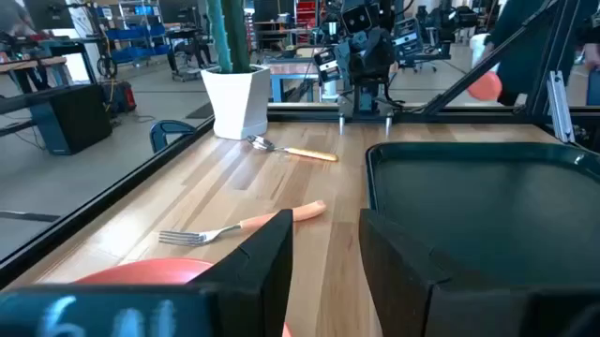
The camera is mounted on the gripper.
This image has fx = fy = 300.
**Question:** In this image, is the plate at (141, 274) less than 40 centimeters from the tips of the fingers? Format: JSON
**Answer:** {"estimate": true}

